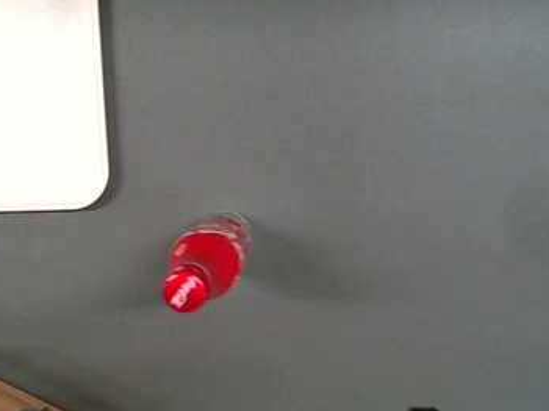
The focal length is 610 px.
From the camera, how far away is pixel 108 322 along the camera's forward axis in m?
0.558

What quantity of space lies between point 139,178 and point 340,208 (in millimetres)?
182

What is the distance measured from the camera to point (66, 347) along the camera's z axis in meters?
0.562

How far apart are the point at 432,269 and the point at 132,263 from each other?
0.273 m

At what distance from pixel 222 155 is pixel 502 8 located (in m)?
0.271

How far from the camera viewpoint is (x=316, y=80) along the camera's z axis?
0.528 meters

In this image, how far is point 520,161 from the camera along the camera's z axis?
0.532 metres

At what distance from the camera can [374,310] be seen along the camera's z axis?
55.0cm

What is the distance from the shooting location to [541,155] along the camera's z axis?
1.743ft

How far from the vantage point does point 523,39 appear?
52.0cm

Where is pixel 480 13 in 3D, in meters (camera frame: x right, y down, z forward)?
(0.176, -0.164, 0.518)

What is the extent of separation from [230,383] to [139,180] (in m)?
0.207

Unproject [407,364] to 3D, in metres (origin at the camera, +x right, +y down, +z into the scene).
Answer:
(0.122, 0.147, 0.556)

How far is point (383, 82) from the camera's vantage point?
1.728 feet

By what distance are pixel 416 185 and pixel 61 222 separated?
32.3 cm

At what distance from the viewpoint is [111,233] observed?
548 mm

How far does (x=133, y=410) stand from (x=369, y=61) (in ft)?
1.276

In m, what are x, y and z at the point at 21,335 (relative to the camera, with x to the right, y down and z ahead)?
(-0.240, 0.123, 0.562)
